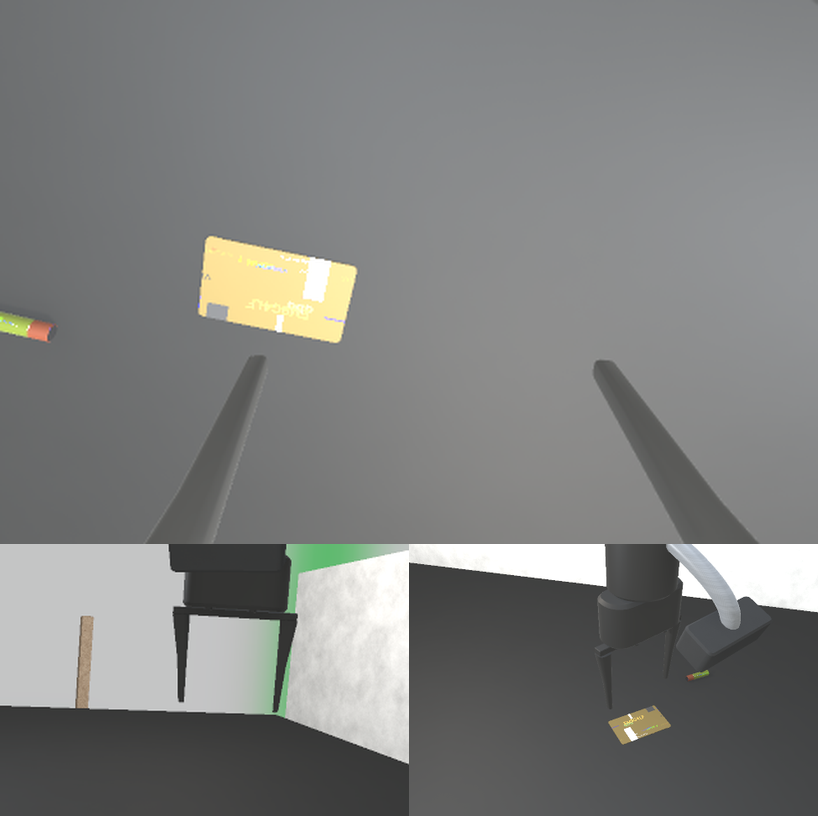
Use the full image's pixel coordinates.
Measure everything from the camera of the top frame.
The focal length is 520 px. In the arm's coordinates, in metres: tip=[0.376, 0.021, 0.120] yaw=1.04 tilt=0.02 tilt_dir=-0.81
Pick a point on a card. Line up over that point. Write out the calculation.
Card: pixel (275, 289)
Spot straight below the gripper: (406, 153)
Error right in the image ≈ -0.074 m
Error up in the image ≈ -0.082 m
Image right, in the arm's axes = (cos(yaw), sin(yaw)) = (cos(1.04), sin(1.04)) = (0.506, 0.862)
Image up, in the arm's axes = (-sin(yaw), cos(yaw)) = (-0.862, 0.506)
Move = error right * image right + error up * image up = -0.074 * (0.506, 0.862) + (-0.082) * (-0.862, 0.506) = (0.033, -0.105) m
Target = tip + move = (0.376, 0.021) + (0.033, -0.105) = (0.409, -0.084) m
Distance to move = sqrt(0.033^2 + (-0.105)^2) = 0.110 m
Lined up before moving (within 0.02 m)? 0.110 >= 0.02, so no
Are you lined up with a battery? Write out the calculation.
Battery: pixel (14, 324)
Spot straight below the gripper: (406, 153)
Error right in the image ≈ -0.228 m
Error up in the image ≈ -0.103 m
Image right, in the arm's axes = (cos(yaw), sin(yaw)) = (cos(1.04), sin(1.04)) = (0.506, 0.862)
Image up, in the arm's axes = (-sin(yaw), cos(yaw)) = (-0.862, 0.506)
Move = error right * image right + error up * image up = -0.228 * (0.506, 0.862) + (-0.103) * (-0.862, 0.506) = (-0.027, -0.249) m
Target = tip + move = (0.376, 0.021) + (-0.027, -0.249) = (0.349, -0.228) m
Distance to move = sqrt((-0.027)^2 + (-0.249)^2) = 0.250 m
Lined up (within 0.02 m)? 0.250 >= 0.02, so no
